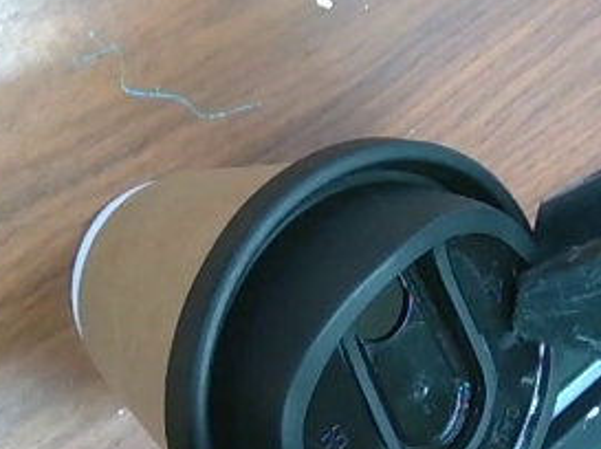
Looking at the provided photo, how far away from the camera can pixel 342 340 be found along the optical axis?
14.3 cm

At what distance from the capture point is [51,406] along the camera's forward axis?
8.93 inches

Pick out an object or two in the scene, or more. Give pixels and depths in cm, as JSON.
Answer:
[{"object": "takeout coffee", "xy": [223, 280], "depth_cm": 14.4}]

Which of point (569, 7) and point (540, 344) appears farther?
point (569, 7)

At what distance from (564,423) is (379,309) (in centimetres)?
23.8

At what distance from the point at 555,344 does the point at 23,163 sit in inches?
5.32

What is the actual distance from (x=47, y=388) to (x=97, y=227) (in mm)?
46

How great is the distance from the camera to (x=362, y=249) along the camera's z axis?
14.3 centimetres

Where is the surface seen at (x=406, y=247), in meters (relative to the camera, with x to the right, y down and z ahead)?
(0.017, 0.004, 0.143)

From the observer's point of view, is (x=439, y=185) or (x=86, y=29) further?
(x=86, y=29)

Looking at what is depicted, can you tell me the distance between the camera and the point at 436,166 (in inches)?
6.47

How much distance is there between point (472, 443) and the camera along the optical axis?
6.41 inches

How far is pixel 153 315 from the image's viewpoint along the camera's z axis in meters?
0.162

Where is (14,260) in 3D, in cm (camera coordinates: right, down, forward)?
(-7.3, 0.9, 21.8)

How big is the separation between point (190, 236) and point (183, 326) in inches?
0.95

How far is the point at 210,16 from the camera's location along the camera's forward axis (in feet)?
0.792

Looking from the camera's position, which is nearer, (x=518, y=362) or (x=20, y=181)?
(x=518, y=362)

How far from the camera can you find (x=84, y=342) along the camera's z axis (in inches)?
8.75
